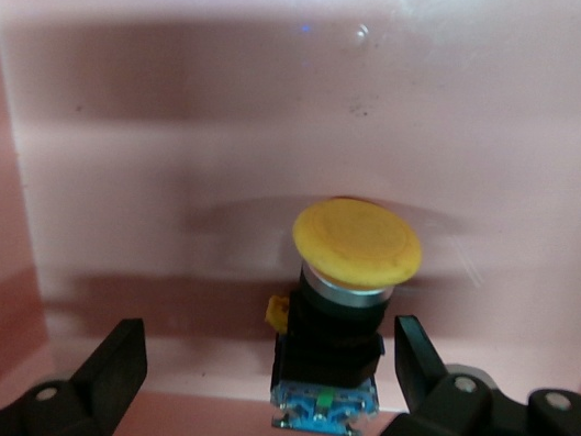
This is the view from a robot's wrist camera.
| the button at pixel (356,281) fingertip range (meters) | 0.056 |
